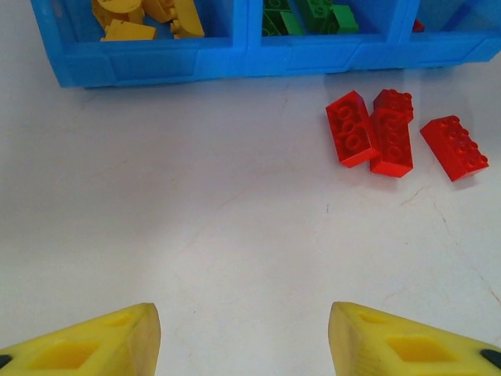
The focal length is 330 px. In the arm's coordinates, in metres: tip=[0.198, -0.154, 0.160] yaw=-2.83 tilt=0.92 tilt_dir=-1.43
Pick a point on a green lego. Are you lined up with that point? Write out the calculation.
Green lego: at (291, 22)
Where the gripper would land, going straight down: (200, 341)
Offset right in the picture ~ 0.076 m
Offset up in the picture ~ 0.294 m
Picture right, in the arm's axes = (cos(yaw), sin(yaw)) = (cos(-2.83), sin(-2.83)) = (-0.952, -0.307)
Picture up, in the arm's axes = (-sin(yaw), cos(yaw)) = (0.307, -0.952)
Move = offset right * picture right + offset up * picture up = 0.076 * (-0.952, -0.307) + 0.294 * (0.307, -0.952) = (0.018, -0.303) m
Goal = tip + move = (0.198, -0.154) + (0.018, -0.303) = (0.216, -0.457) m
Length of the move = sqrt(0.018**2 + (-0.303)**2) = 0.304 m
Lined up (within 0.02 m)? 0.304 >= 0.02, so no
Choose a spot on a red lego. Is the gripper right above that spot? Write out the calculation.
Red lego: at (455, 149)
Where the gripper would land, going straight down: (200, 341)
Offset right in the picture ~ 0.238 m
Offset up in the picture ~ 0.169 m
Picture right, in the arm's axes = (cos(yaw), sin(yaw)) = (cos(-2.83), sin(-2.83)) = (-0.952, -0.307)
Picture up, in the arm's axes = (-sin(yaw), cos(yaw)) = (0.307, -0.952)
Move = offset right * picture right + offset up * picture up = 0.238 * (-0.952, -0.307) + 0.169 * (0.307, -0.952) = (-0.175, -0.234) m
Goal = tip + move = (0.198, -0.154) + (-0.175, -0.234) = (0.023, -0.388) m
Length of the move = sqrt((-0.175)**2 + (-0.234)**2) = 0.292 m
Lined up (within 0.02 m)? 0.292 >= 0.02, so no
